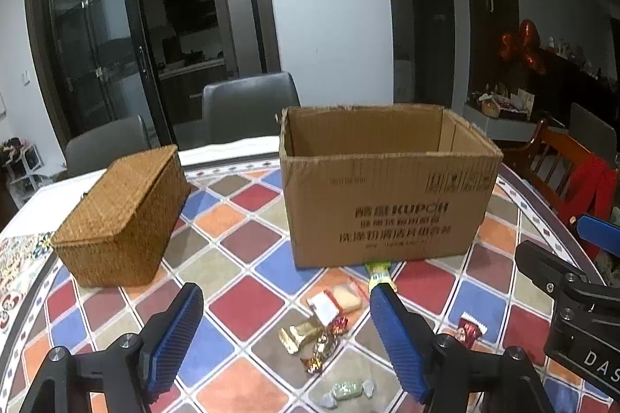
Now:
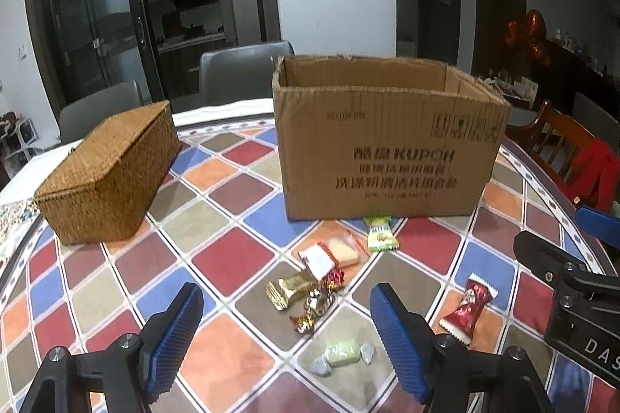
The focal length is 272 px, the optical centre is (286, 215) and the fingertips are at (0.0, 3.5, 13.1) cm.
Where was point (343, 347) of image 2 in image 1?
[347, 384]
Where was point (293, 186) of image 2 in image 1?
[300, 239]
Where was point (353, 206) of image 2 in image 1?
[355, 255]
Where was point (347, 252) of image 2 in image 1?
[350, 299]
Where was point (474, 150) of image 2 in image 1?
[467, 200]
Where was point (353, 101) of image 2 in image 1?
[354, 168]
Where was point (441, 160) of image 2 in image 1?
[436, 211]
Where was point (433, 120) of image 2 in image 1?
[428, 179]
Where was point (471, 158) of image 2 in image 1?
[464, 207]
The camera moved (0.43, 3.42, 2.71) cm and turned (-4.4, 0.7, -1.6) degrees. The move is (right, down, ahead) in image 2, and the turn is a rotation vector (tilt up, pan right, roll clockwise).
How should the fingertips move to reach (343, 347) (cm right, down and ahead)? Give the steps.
Same point in image 1: (347, 384)
Lens distortion: too large to triangulate
Estimated depth: about 18.5 cm
Right of the camera: about 4.3 cm
Down from the camera: about 10.0 cm
Offset = (right, down, depth) - fingertips = (4.3, 10.0, 18.5) - (0.0, 3.5, 13.1) = (4.3, 6.5, 5.4) cm
If I closed now, would that point be between the fingertips? no
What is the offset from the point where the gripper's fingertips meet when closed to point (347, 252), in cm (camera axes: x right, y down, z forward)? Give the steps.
Same point in image 1: (350, 299)
Lens distortion: too large to triangulate
Estimated depth: about 25.2 cm
Right of the camera: about 5.8 cm
Down from the camera: about 3.5 cm
Offset = (right, down, depth) - fingertips = (5.8, 3.5, 25.2) - (0.0, 3.5, 13.1) = (5.8, 0.0, 12.1) cm
If I closed now, would that point be between the fingertips? no
